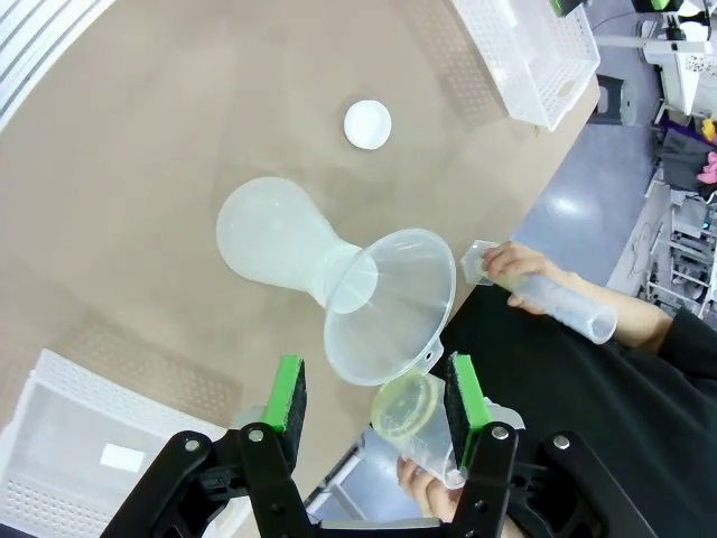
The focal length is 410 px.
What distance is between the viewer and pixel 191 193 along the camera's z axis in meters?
0.35

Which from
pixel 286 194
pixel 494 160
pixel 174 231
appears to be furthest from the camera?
pixel 494 160

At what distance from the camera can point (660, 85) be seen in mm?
2799

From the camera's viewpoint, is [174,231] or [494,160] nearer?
[174,231]

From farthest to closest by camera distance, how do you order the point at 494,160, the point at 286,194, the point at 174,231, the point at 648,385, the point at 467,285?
1. the point at 467,285
2. the point at 494,160
3. the point at 648,385
4. the point at 286,194
5. the point at 174,231

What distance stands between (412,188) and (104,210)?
34.6 centimetres

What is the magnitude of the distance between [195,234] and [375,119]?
226mm

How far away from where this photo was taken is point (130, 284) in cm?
33.9

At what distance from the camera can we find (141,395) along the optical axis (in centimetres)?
37.6

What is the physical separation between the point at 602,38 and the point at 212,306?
176.5cm

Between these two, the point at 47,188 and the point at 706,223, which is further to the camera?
the point at 706,223

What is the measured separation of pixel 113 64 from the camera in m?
0.27

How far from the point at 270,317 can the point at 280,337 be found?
0.099 ft

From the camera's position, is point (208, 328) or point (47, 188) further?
point (208, 328)

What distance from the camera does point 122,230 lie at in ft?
1.05

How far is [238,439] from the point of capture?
0.317ft

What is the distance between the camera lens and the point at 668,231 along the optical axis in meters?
4.23

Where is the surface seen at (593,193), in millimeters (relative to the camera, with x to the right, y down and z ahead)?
(1662, -593, 2530)

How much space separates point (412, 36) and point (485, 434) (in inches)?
17.79

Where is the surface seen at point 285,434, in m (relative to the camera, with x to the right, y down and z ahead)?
(-0.022, 0.045, 0.108)

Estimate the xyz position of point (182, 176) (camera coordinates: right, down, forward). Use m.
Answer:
(-0.163, -0.091, 0.337)

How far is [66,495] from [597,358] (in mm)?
717

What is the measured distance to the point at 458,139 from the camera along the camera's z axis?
19.75 inches
